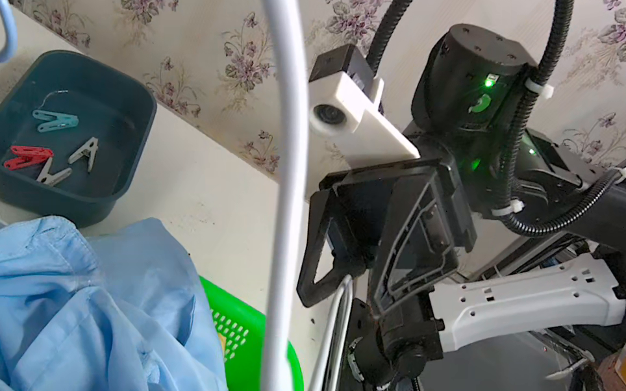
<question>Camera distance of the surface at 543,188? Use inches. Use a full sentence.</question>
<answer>The depth of the surface at 543,188 is 14.3in.</answer>
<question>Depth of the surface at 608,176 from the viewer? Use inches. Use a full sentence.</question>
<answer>The distance from the camera to the surface at 608,176 is 15.3in.</answer>
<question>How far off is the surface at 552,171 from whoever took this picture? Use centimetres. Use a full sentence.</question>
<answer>The camera sees the surface at 552,171 at a depth of 36.3cm.</answer>
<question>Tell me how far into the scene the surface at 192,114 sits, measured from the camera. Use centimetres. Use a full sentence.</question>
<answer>From the viewpoint of this photo, the surface at 192,114 is 83.0cm away.</answer>
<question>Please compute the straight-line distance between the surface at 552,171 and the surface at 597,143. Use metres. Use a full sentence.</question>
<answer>A string stretched from the surface at 552,171 to the surface at 597,143 would measure 0.469m.</answer>
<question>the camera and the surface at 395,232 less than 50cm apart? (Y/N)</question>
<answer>Y.</answer>
